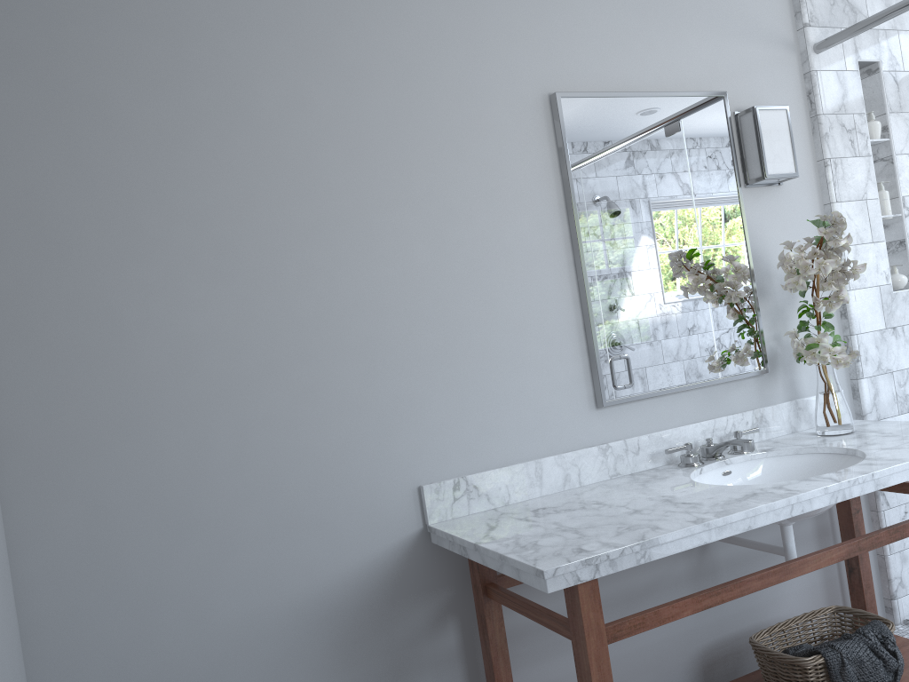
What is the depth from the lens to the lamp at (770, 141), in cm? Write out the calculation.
Opposite edges: (760, 106), (771, 185)
True span parallel to the image plane ≈ 27.6 cm
Span in the image = √((771 - 760)² + (185 - 106)²) = 80 px
Focal length ≈ 790 px
Depth = focal length × true span / span in the image = 790 × 27.6 / 80 = 272.6 cm
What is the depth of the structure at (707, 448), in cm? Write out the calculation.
Opposite edges: (664, 451), (759, 430)
True span parallel to the image plane ≈ 30.6 cm
Span in the image = √((759 - 664)² + (451 - 430)²) = 97 px
Depth = focal length × true span / span in the image = 790 × 30.6 / 97 = 249.2 cm
